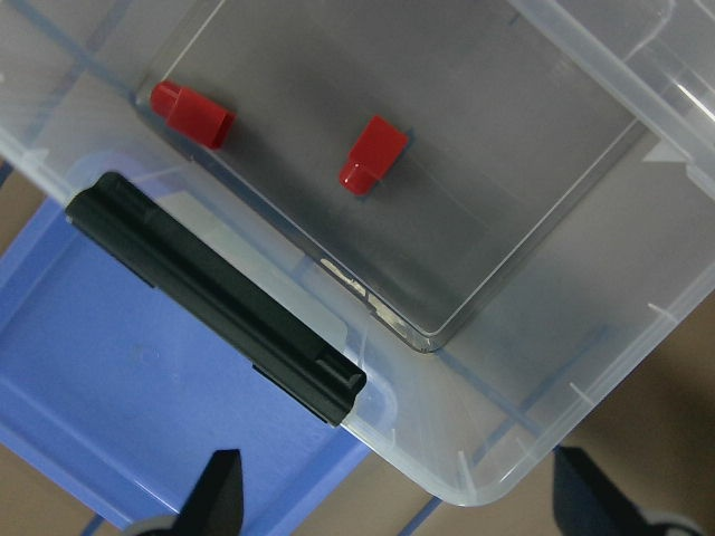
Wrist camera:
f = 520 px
Q: How far into the scene is point 87,82, counting from the camera in millimetres? Digits only.
A: 383
Q: Can you tell how far point 144,499 is from the camera in millimetres? Digits only.
A: 476
Q: What's the range from the camera to point 527,122 in millimetres? Digits only.
A: 418
Q: how far is it point 417,258 to point 144,499
Answer in millimetres. Digits only.
A: 335
Q: Tell which is farther away: point 572,487 or point 417,258.
A: point 417,258
Q: What distance separates point 461,36 from the camera in millimetres? Digits only.
A: 405
